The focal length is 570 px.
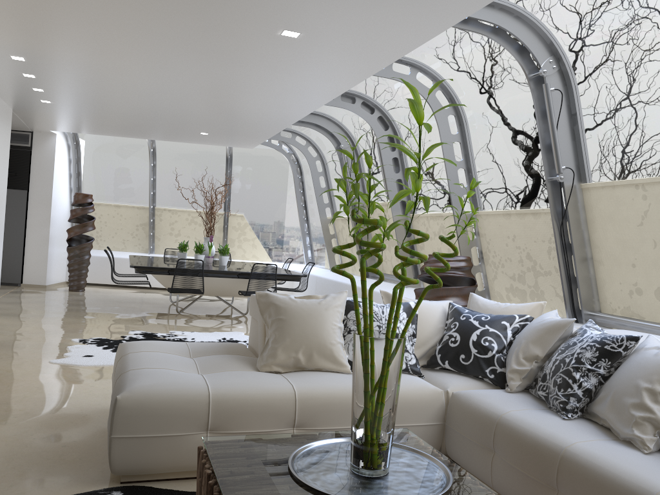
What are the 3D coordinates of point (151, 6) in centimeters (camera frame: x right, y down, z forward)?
(-131, -177, 421)

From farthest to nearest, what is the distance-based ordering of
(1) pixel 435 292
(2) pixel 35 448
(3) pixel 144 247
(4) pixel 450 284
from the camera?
(3) pixel 144 247
(4) pixel 450 284
(1) pixel 435 292
(2) pixel 35 448

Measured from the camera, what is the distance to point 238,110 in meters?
7.50

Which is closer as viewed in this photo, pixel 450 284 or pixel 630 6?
pixel 630 6

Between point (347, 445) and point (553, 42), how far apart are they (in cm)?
376

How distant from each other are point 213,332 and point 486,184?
3.78 m

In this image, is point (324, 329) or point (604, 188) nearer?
point (324, 329)

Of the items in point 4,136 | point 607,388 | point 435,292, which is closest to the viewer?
point 607,388

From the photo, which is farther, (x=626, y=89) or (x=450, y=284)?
(x=450, y=284)

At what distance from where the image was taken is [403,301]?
3.98m

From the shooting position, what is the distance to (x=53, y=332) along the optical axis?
6555 mm

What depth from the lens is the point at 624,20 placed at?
405cm

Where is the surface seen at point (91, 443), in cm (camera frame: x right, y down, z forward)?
(-139, 114, 333)

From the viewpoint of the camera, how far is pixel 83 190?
1190cm

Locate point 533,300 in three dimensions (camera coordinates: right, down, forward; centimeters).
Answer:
(205, 53, 574)

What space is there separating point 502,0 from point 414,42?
736 mm

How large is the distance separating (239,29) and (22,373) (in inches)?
131

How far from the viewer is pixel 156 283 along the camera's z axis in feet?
38.9

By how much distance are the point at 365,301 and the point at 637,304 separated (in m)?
3.38

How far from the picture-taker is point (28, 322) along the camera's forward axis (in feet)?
23.1

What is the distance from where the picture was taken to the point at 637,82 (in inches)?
164

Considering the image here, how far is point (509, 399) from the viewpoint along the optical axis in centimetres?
314

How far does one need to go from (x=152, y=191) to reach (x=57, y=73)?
18.7 feet
